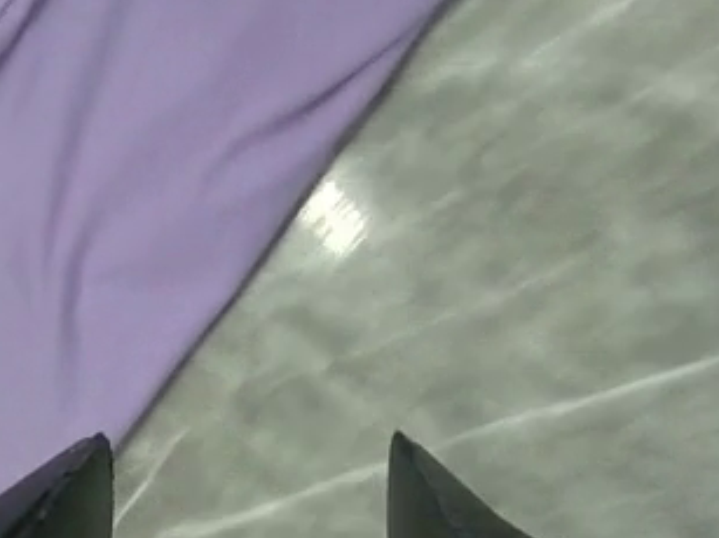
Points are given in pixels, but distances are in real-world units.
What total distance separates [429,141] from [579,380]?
0.09 meters

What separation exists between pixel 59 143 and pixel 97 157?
0.055 feet

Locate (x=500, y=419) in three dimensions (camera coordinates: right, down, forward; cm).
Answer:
(4.5, 5.0, 30.2)

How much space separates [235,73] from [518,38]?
9.3 centimetres

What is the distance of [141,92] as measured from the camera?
324mm

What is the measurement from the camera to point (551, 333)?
0.961 ft

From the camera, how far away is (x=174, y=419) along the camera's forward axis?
1.117ft

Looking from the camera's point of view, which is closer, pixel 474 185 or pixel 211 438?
pixel 474 185

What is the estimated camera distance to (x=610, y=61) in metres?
0.28

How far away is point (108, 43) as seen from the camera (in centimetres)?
32.5

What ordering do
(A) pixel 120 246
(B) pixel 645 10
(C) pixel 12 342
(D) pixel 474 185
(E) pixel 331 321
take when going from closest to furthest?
(B) pixel 645 10 < (D) pixel 474 185 < (E) pixel 331 321 < (A) pixel 120 246 < (C) pixel 12 342

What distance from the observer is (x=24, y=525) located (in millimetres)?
99

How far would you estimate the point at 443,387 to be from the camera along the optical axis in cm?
30.6

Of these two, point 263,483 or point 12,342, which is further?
point 12,342

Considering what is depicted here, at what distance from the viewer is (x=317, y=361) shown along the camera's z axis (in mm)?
319

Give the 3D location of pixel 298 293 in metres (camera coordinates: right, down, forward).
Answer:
(-0.021, 0.009, 0.317)

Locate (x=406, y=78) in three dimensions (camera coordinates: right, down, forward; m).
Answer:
(0.014, -0.059, 0.295)

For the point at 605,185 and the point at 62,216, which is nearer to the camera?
the point at 605,185

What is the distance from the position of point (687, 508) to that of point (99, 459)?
8.45 inches

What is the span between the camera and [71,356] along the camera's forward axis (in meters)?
0.35

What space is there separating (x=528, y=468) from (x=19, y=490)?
215 millimetres

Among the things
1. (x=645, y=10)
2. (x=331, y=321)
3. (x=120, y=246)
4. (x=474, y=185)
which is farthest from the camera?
(x=120, y=246)

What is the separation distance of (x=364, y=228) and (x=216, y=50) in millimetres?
78
